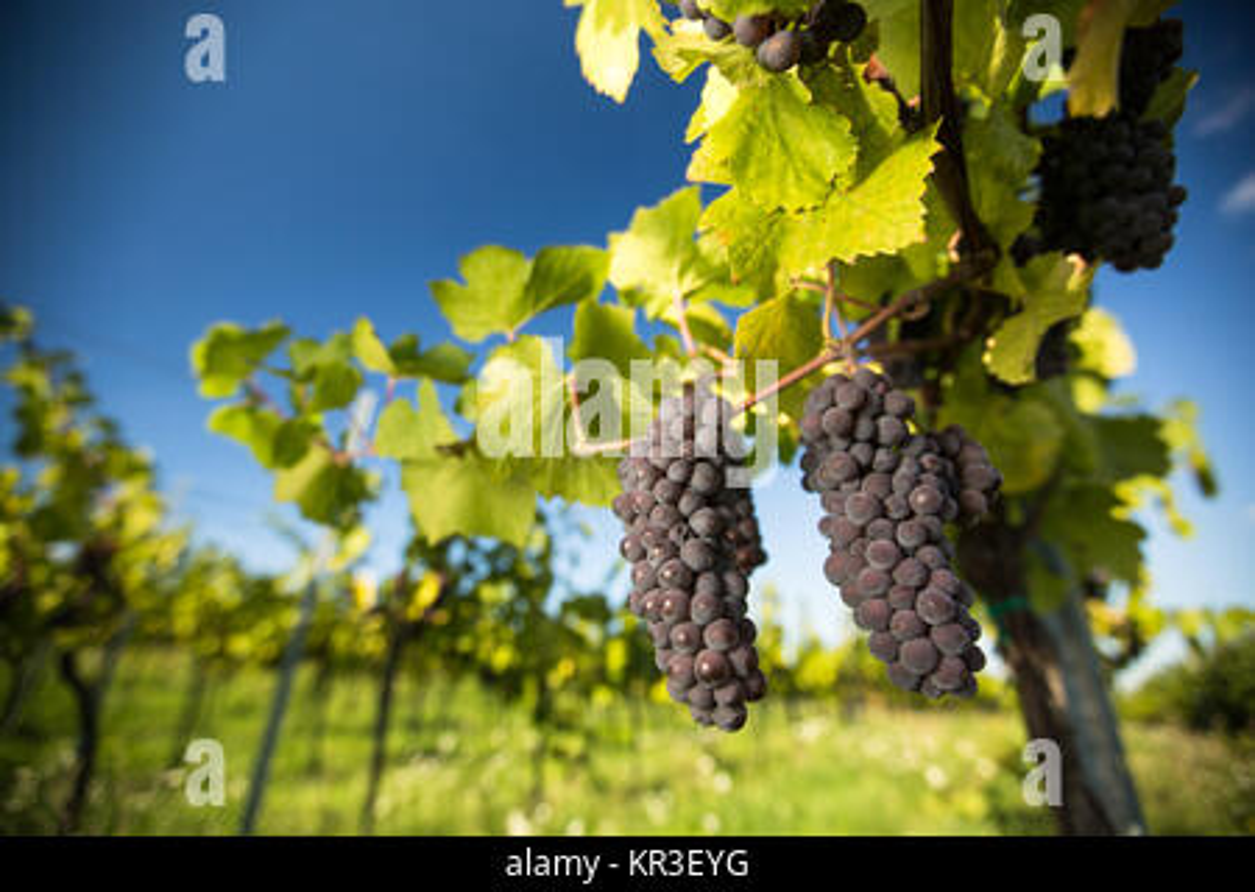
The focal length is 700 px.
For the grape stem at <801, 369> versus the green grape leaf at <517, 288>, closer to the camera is the grape stem.
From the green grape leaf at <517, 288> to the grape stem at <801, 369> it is seventeen centimetres.
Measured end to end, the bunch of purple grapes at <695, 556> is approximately twelve centimetres.
